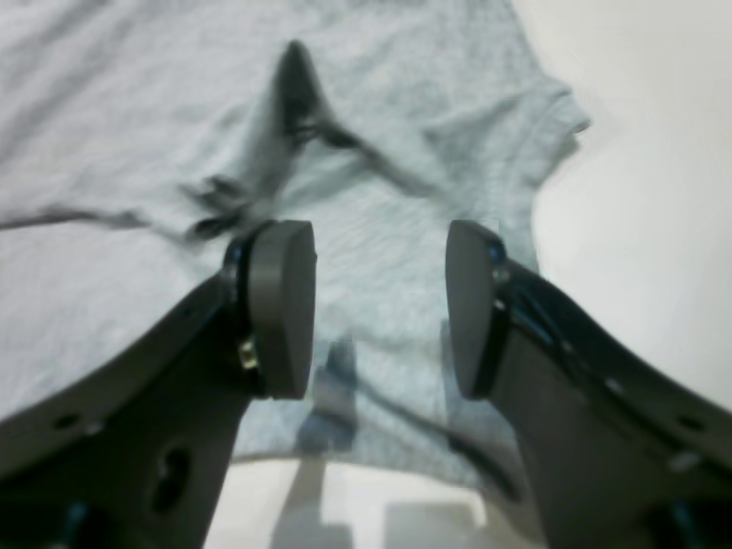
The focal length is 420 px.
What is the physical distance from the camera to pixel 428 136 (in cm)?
20.5

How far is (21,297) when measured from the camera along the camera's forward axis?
0.211 m

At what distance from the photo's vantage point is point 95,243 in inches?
8.47

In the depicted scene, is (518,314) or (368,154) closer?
(518,314)

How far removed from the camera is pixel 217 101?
0.237m

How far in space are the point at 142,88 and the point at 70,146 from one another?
50 millimetres

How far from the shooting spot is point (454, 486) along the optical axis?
0.166 meters

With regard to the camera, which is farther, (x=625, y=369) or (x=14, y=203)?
(x=14, y=203)

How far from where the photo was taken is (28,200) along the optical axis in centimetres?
22.6

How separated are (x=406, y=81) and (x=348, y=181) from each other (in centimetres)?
6.6

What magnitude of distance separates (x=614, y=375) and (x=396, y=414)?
121 mm

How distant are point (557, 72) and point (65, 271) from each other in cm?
27.0

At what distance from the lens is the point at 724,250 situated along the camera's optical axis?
178mm

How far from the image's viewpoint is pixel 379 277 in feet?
0.576

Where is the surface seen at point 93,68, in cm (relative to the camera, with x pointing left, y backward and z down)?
(15.7, -25.6, -12.0)

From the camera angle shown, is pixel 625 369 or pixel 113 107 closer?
pixel 625 369

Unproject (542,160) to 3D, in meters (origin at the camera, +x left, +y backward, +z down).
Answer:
(-0.086, -0.197, -0.056)

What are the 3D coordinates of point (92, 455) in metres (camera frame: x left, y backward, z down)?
(0.033, -0.054, 0.022)

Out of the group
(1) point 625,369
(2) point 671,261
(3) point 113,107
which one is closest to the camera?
(1) point 625,369

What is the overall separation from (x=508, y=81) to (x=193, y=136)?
0.555 feet

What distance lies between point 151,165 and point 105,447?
20.3 cm

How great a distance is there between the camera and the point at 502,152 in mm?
203

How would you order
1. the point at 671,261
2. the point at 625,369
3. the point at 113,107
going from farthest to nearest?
the point at 113,107 > the point at 671,261 > the point at 625,369
